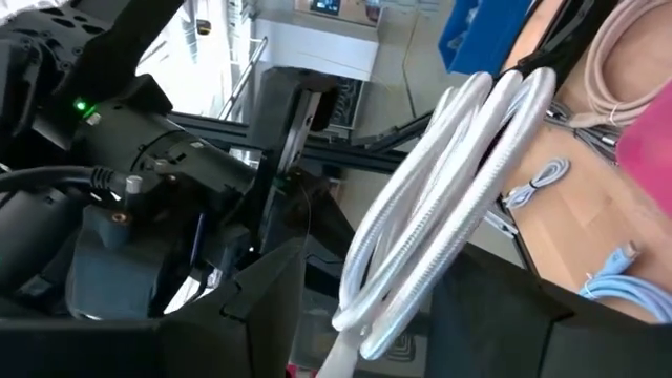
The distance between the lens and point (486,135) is 8.3 cm.
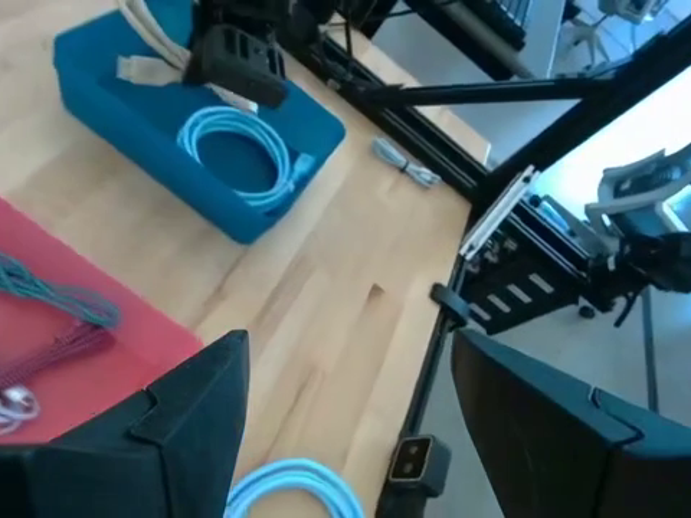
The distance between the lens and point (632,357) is 238.6 cm.
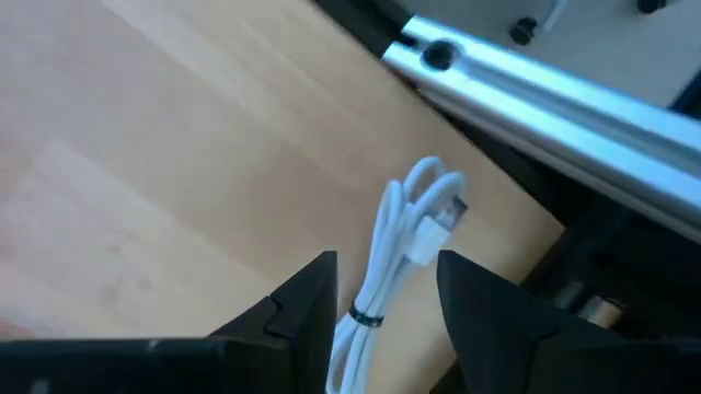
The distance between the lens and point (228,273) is 13.9 cm.
